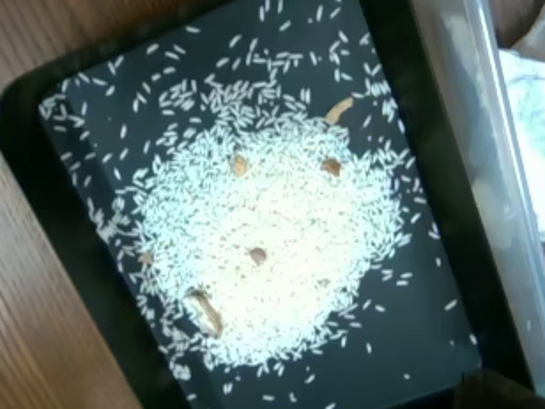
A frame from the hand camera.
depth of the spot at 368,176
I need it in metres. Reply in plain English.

The depth of the spot at 368,176 is 0.310 metres.

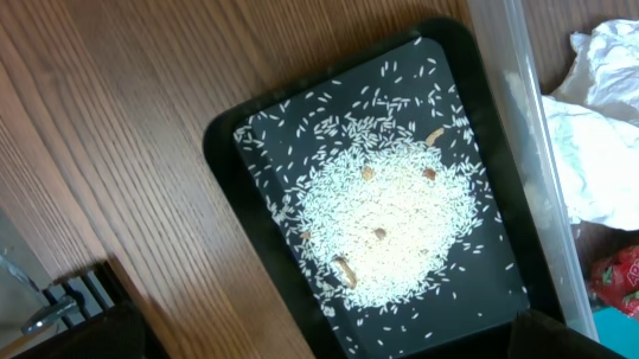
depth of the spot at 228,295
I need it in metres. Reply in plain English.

The depth of the spot at 228,295 is 0.343 metres.

